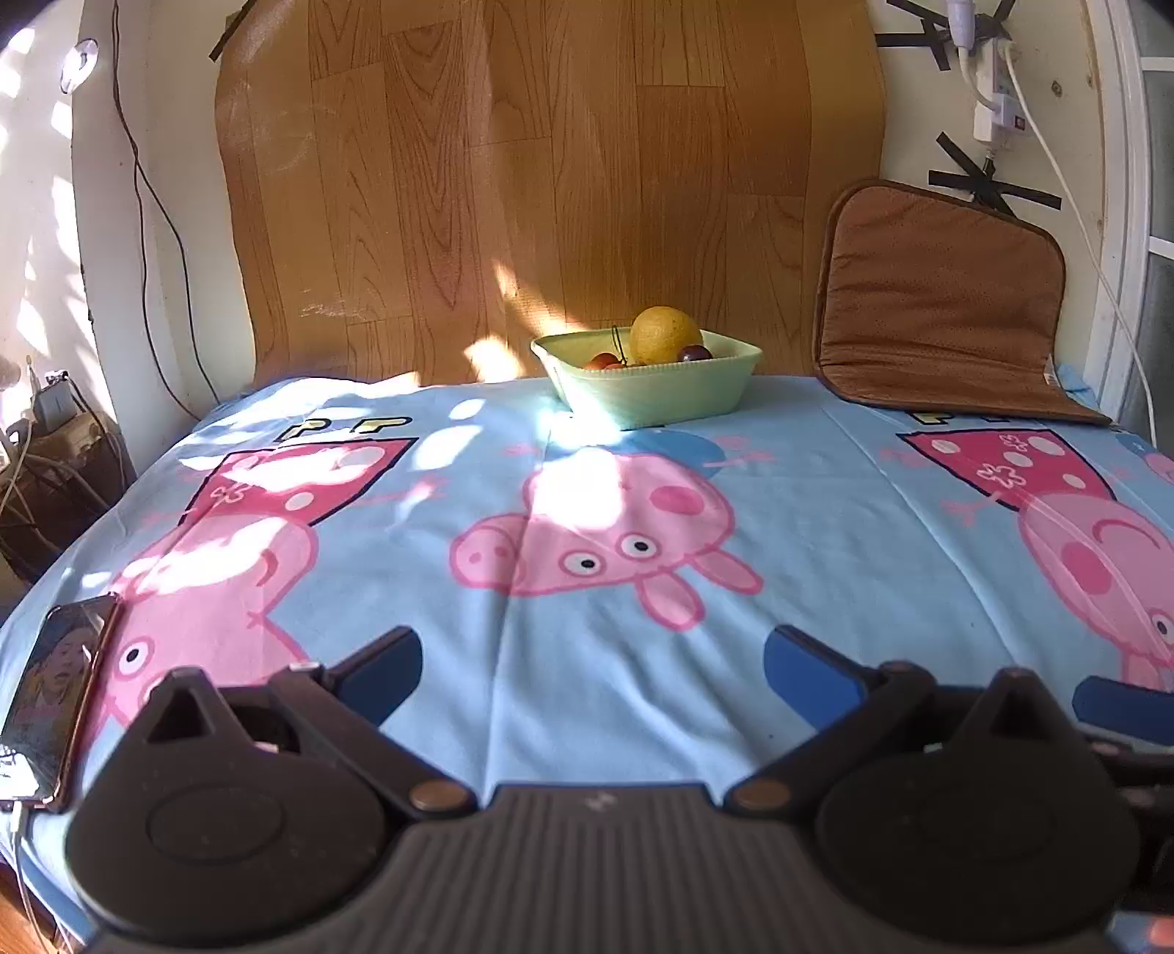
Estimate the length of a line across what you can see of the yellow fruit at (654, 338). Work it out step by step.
Real size ≈ 5.9 cm
Endpoints: (632, 354), (688, 316)
Size in pixels = √((688 − 632)² + (354 − 316)²) = 68 px
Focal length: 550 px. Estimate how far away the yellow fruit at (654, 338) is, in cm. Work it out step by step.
Distance = focal length × real size / size in pixels = 550 × 5.9 / 68 = 47.7 cm
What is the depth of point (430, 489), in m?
0.355
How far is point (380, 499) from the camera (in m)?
0.348
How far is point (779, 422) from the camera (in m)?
0.434
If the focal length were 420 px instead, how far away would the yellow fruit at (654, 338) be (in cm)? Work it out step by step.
Distance = focal length × real size / size in pixels = 420 × 5.9 / 68 = 36.4 cm
